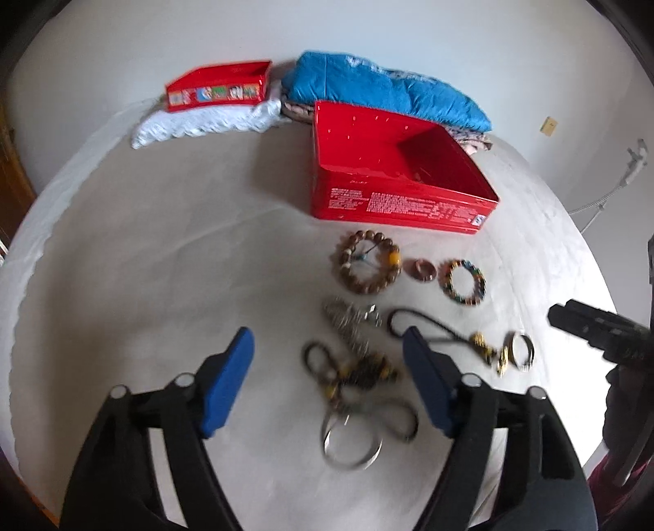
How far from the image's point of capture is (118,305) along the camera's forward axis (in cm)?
18.9

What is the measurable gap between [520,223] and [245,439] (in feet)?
1.781

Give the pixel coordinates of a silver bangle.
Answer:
[352, 445]

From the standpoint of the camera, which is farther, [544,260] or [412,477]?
[544,260]

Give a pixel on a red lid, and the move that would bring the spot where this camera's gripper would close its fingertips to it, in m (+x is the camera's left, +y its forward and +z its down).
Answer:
(219,86), offset (0.225, 0.249, -0.411)

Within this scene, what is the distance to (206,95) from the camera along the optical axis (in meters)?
0.388

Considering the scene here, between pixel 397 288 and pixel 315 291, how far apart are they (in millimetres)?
86

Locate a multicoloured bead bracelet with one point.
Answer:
(463, 282)

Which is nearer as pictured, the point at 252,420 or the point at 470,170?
the point at 252,420

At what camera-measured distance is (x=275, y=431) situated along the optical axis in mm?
162

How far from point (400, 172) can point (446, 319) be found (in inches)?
10.03

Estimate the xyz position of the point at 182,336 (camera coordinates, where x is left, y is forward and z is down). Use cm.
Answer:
(12.9, 19.0, 6.0)

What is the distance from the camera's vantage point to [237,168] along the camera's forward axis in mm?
327

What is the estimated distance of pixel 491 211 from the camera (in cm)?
28.6

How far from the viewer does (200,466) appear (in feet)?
0.129

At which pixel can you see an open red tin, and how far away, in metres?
(403, 172), 0.384 metres

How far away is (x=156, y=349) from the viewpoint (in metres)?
0.177

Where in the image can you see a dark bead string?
(360,374)

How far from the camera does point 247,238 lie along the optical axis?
260 mm

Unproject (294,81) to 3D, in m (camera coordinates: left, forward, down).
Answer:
(0.066, 0.383, -0.363)

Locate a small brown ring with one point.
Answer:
[423, 270]

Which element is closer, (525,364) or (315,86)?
(525,364)

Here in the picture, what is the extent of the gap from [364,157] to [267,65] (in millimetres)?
468
